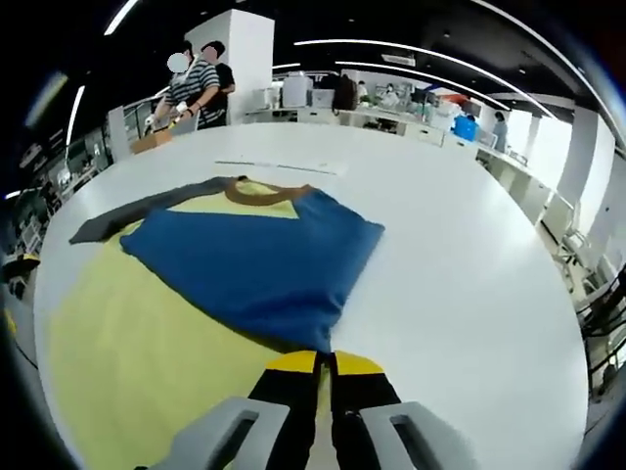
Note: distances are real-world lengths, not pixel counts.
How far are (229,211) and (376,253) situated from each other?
174 mm

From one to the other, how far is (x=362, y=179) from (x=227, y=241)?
0.785 ft

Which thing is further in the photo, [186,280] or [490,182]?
[490,182]

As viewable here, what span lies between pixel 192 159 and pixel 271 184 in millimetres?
365

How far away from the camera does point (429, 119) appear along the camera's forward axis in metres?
1.523

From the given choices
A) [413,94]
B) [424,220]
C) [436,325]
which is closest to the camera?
[436,325]

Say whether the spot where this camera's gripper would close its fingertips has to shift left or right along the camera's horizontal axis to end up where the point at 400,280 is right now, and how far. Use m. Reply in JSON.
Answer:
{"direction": "right", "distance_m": 0.057}

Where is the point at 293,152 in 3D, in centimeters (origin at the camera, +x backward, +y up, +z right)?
(-43.7, 23.3, -6.3)

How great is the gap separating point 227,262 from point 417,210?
0.243 m

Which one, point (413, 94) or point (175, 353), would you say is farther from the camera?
point (413, 94)

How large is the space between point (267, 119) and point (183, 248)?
3077 mm

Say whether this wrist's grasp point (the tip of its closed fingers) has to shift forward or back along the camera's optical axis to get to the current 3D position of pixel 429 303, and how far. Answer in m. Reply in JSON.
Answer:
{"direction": "forward", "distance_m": 0.024}

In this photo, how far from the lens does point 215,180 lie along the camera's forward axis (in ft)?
1.009

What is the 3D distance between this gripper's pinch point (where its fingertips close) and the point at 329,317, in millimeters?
15

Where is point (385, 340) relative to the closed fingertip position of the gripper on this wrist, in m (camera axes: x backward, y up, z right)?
(-0.002, -0.005, 0.033)

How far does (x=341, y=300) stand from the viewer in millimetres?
144

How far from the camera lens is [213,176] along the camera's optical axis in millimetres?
340

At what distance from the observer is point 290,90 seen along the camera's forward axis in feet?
5.950

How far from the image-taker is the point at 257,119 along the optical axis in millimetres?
2381

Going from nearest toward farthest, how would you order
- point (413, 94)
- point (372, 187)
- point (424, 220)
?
point (424, 220), point (372, 187), point (413, 94)

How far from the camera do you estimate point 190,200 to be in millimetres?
257

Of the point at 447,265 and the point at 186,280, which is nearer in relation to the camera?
the point at 186,280

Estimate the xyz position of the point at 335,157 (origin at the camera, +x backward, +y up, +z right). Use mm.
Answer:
(-412, 207, 32)

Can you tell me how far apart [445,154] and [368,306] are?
2.349ft

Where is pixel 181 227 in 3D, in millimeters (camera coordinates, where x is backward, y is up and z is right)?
(-200, 30, -162)

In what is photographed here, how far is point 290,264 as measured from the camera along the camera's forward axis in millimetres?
164

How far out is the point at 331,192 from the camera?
284mm
